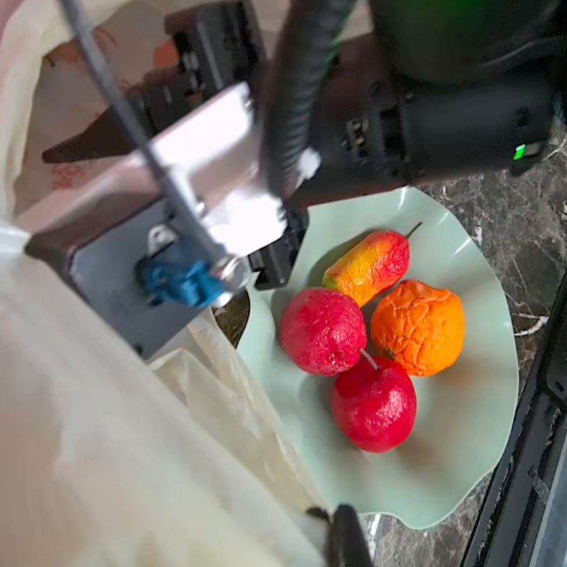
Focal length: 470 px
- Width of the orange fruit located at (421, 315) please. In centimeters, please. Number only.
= 6
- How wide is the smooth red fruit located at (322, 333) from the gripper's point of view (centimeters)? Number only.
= 6
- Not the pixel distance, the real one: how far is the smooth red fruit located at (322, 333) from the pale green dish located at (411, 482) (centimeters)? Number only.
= 11
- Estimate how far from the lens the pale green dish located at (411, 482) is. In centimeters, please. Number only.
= 31
